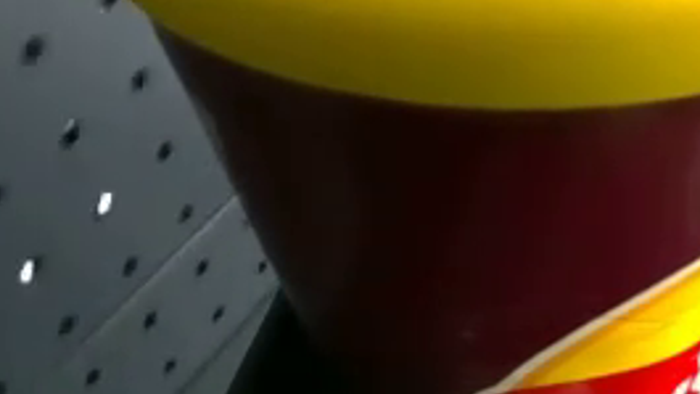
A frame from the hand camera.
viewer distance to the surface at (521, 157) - 4.7cm
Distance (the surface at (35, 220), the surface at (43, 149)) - 1.9cm
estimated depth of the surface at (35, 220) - 23.8cm
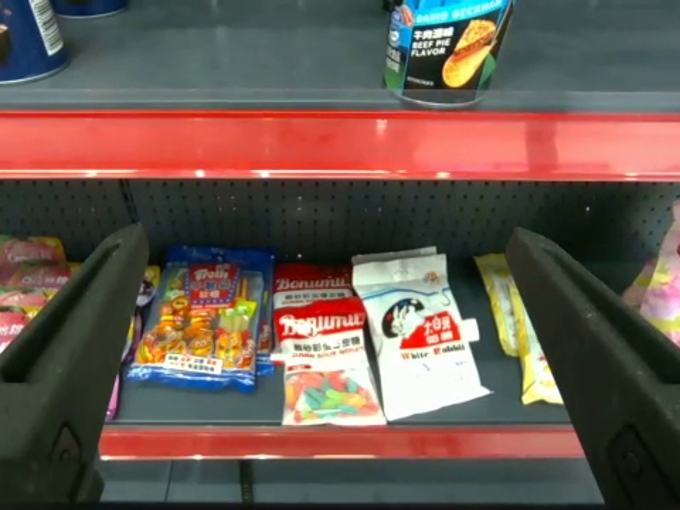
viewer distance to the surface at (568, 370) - 10.2cm
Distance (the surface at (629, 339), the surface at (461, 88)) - 21.5cm
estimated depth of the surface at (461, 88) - 27.5cm
